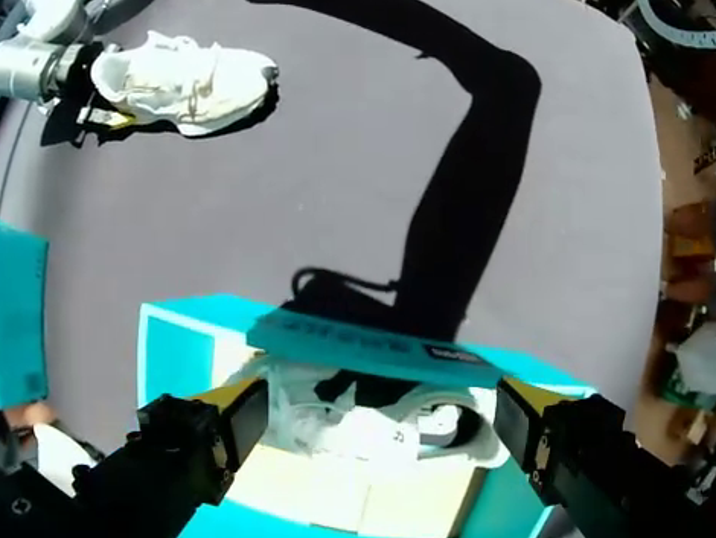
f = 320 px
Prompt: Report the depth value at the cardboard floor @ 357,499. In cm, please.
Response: Roughly 33.2 cm.

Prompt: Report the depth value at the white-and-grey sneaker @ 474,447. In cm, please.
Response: Roughly 24.9 cm.

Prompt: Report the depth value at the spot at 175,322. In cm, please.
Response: Roughly 21.4 cm.

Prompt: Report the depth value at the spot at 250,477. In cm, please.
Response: Roughly 34.1 cm.

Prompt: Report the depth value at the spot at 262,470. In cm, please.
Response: Roughly 34.0 cm.

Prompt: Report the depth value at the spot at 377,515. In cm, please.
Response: Roughly 32.8 cm.

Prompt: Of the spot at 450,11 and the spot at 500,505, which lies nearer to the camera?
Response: Closer: the spot at 500,505

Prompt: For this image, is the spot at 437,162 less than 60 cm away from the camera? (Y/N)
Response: Y

